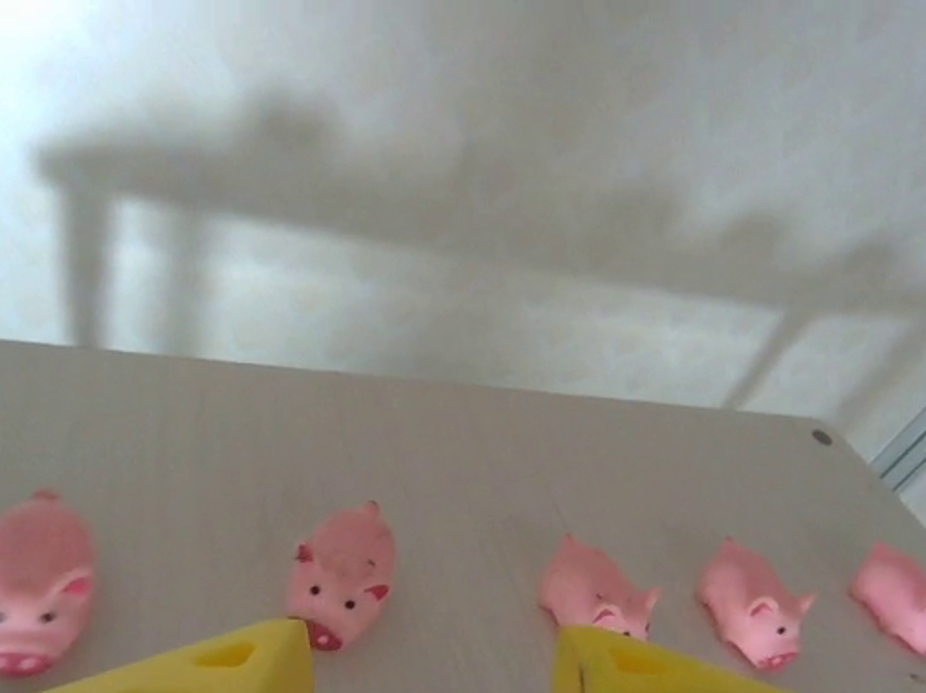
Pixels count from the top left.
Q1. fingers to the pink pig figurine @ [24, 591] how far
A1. 5.4 inches

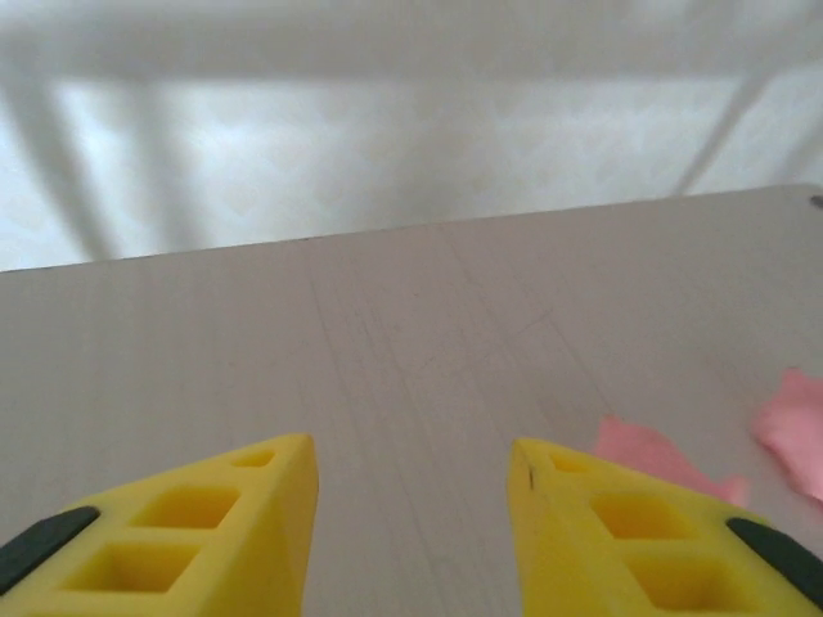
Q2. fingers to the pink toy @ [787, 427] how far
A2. 5.7 inches

